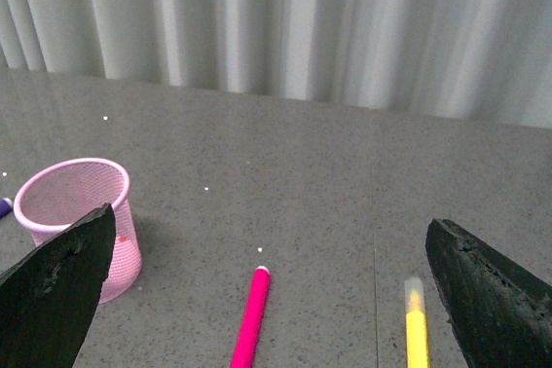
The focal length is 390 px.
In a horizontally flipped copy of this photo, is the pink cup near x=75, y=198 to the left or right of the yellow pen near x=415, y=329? right
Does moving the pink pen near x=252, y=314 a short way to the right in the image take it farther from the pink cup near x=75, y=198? yes
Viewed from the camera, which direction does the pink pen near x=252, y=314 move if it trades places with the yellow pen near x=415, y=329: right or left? right
